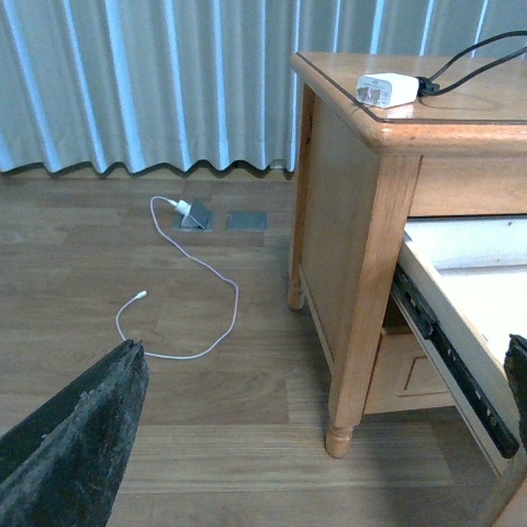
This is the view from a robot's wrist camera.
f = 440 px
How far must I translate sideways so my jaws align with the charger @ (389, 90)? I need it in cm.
9.0 right
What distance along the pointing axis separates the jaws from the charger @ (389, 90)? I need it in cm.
33.2
